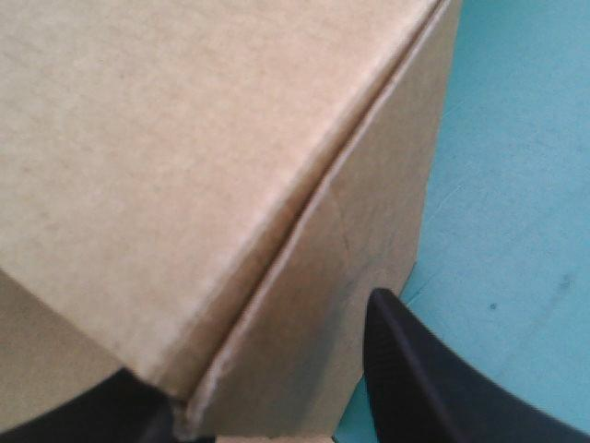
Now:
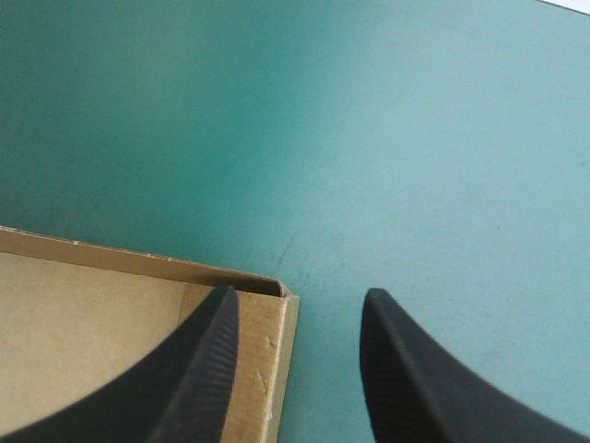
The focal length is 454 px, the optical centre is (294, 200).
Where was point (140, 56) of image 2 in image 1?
out of view
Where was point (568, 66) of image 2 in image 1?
out of view
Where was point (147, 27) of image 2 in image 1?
out of view
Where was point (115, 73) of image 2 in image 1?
out of view
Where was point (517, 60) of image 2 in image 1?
out of view
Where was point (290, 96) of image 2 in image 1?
out of view
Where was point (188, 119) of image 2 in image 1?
out of view
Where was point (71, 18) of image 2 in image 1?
out of view
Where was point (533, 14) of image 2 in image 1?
out of view
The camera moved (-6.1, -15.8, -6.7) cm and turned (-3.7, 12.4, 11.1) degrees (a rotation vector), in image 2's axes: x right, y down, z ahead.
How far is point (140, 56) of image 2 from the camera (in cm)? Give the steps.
In image 1: out of view, so can't triangulate
Depth ≈ 42.1 cm
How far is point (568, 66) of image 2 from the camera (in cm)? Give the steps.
In image 1: out of view, so can't triangulate
Depth ≈ 39.2 cm
